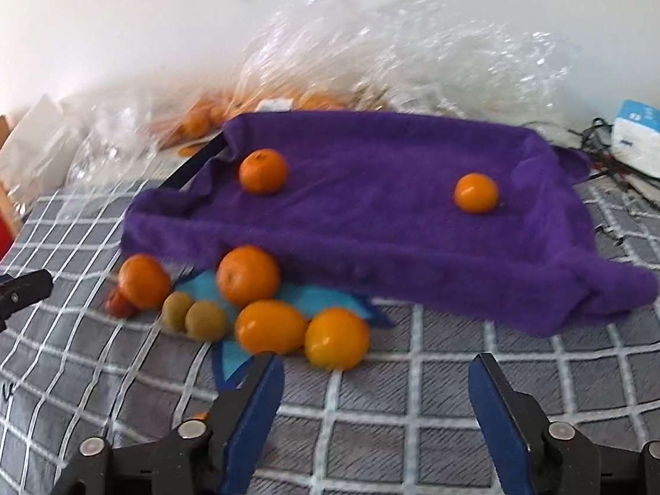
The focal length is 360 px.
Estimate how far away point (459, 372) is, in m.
0.185
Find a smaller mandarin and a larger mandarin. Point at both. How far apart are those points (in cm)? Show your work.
Smaller mandarin: pixel (477, 193), depth ≈ 26.1 cm
Larger mandarin: pixel (263, 170), depth ≈ 28.6 cm
Offset across the image ≈ 17.3 cm
Depth offset = 28.6 - 26.1 = 2.5 cm
Total distance = sqrt(offset across the image^2 + depth offset^2) = sqrt(17.3^2 + 2.5^2) = 17.5 cm
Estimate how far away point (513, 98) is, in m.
0.397
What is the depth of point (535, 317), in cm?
19.5
